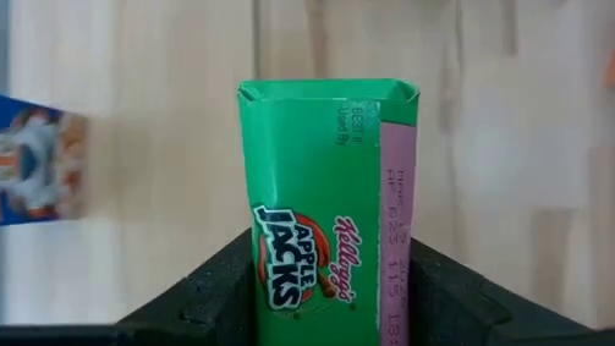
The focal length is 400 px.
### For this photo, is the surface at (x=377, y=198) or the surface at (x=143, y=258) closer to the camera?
The surface at (x=377, y=198) is the nearer one.

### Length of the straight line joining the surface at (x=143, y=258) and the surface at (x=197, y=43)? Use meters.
Roughly 0.142 metres in a straight line.

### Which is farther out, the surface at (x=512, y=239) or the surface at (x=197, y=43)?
The surface at (x=512, y=239) sits farther back.

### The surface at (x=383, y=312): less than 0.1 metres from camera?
Yep

